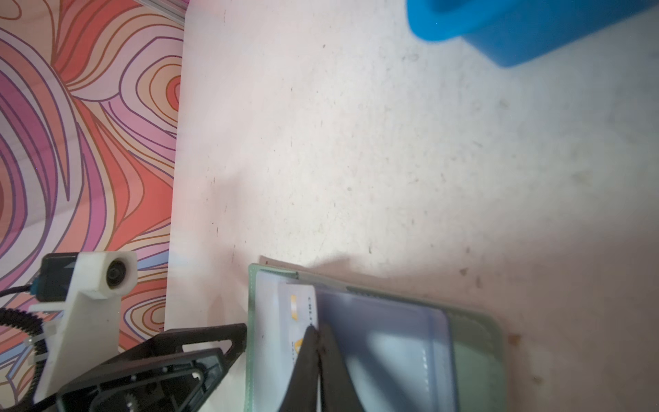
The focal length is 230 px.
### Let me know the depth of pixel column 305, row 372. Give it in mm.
About 67 mm

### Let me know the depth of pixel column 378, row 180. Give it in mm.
About 102 mm

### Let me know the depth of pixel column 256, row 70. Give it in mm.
About 211 mm

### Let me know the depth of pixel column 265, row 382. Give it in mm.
About 151 mm

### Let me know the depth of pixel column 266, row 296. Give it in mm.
About 156 mm

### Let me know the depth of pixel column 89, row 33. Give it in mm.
About 484 mm

